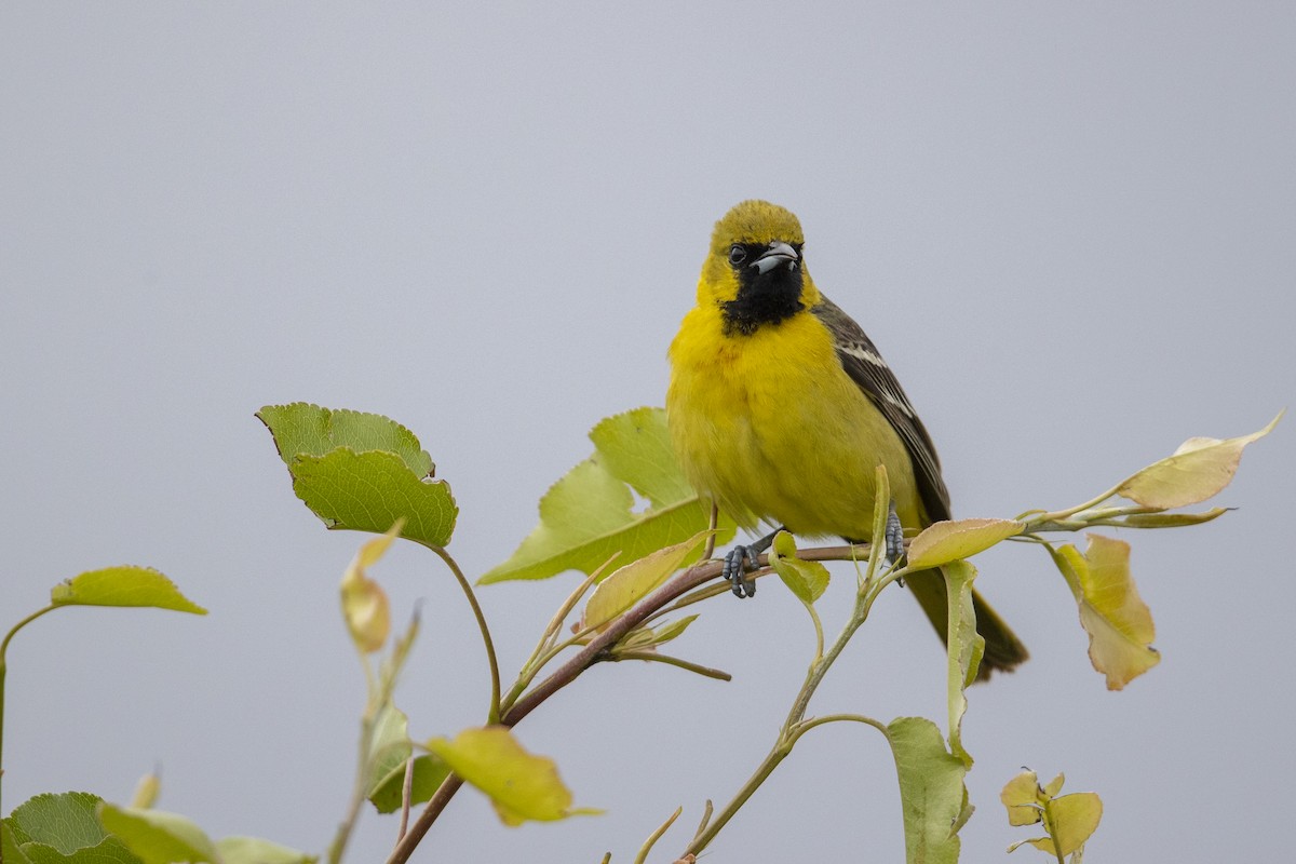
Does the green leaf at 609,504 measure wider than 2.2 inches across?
no
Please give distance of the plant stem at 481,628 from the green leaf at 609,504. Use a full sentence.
Measured point to point, the plant stem at 481,628 and the green leaf at 609,504 are 3.6 inches apart.
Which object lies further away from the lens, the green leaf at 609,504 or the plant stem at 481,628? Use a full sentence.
In this photo, of the green leaf at 609,504 and the plant stem at 481,628, the more distant one is the green leaf.
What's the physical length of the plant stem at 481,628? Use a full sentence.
The actual length of the plant stem at 481,628 is close to 1.2 inches.
